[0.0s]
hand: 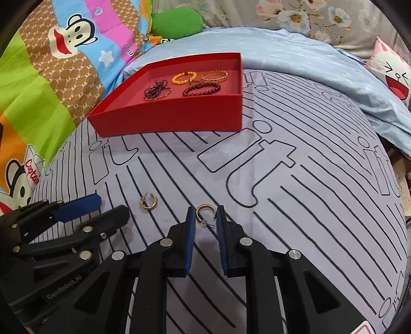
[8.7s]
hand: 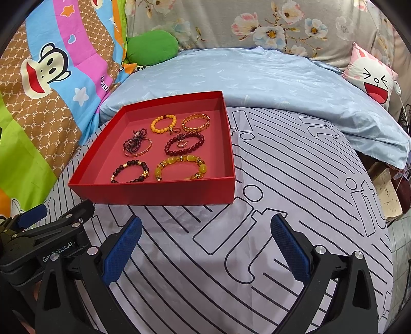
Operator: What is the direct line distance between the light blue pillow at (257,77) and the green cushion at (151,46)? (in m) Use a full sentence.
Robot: A straight line from the light blue pillow at (257,77) to the green cushion at (151,46) would be 0.718 meters long.
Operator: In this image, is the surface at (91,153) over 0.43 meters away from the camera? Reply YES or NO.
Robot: NO
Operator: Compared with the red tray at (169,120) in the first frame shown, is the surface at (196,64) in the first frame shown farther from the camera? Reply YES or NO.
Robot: YES
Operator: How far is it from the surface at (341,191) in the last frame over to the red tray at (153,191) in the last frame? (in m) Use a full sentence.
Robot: The estimated distance from the red tray at (153,191) in the last frame to the surface at (341,191) in the last frame is 0.259 meters.
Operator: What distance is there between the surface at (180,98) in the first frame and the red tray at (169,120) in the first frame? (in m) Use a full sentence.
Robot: A string stretched from the surface at (180,98) in the first frame to the red tray at (169,120) in the first frame would measure 0.039 meters.
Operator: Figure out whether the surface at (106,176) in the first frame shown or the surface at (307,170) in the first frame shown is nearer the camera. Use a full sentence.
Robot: The surface at (307,170) in the first frame shown and the surface at (106,176) in the first frame shown differ in depth, and the closer of them is the surface at (307,170) in the first frame shown.
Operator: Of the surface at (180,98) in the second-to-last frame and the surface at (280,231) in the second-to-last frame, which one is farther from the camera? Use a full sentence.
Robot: Measured from the camera, the farther of the surface at (280,231) in the second-to-last frame and the surface at (180,98) in the second-to-last frame is the surface at (180,98) in the second-to-last frame.
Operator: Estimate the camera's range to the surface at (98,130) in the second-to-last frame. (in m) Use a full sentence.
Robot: Measured from the camera, the surface at (98,130) in the second-to-last frame is 0.217 meters away.
